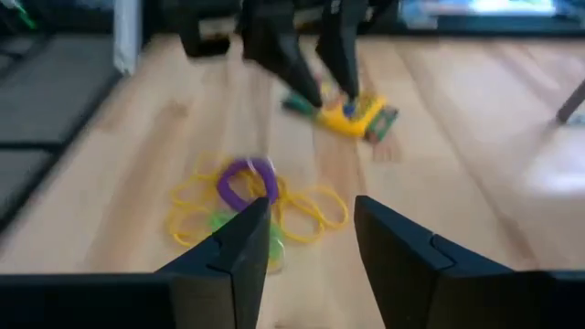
distance from camera to the surface at (64, 192)? [millimeters]
243
distance from camera to the surface at (152, 160)? [millimeters]
271
distance from camera to the surface at (473, 169)? [millimeters]
269
distance from camera to the surface at (405, 77)? [millimeters]
384
distance from camera to the surface at (384, 248)? [millimeters]
82
distance from camera to the surface at (18, 115)? [millimeters]
313
